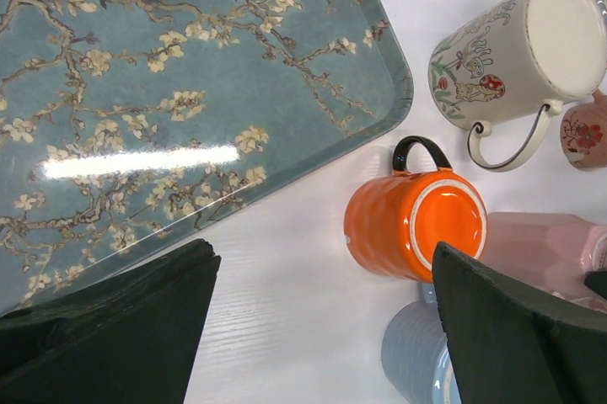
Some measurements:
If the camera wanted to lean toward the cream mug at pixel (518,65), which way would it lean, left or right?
right
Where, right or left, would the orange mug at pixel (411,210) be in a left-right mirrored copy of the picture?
left
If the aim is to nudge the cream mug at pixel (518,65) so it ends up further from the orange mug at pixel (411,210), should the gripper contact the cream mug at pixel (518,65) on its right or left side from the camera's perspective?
left
